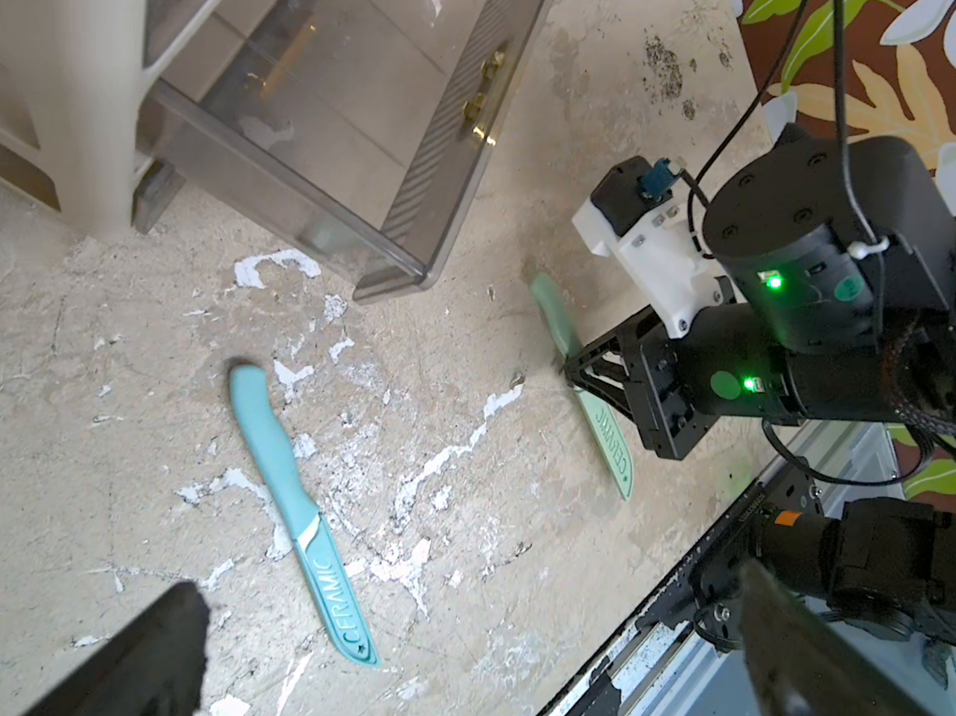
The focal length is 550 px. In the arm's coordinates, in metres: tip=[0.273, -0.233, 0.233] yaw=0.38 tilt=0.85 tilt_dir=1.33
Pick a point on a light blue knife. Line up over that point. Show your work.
Light blue knife: pixel (266, 438)
Spot straight below the gripper: (241, 484)
Error right in the picture ~ 0.008 m
Error up in the picture ~ 0.022 m
Picture right, in the arm's axes = (cos(yaw), sin(yaw)) = (cos(0.38), sin(0.38)) = (0.929, 0.371)
Picture up, in the arm's axes = (-sin(yaw), cos(yaw)) = (-0.371, 0.929)
Move = error right * picture right + error up * picture up = 0.008 * (0.929, 0.371) + 0.022 * (-0.371, 0.929) = (-0.001, 0.023) m
New position = tip + move = (0.273, -0.233) + (-0.001, 0.023) = (0.272, -0.210) m
Length of the move = sqrt((-0.001)**2 + 0.023**2) = 0.023 m
Lined up before moving (within 0.02 m)? 0.023 >= 0.02, so no
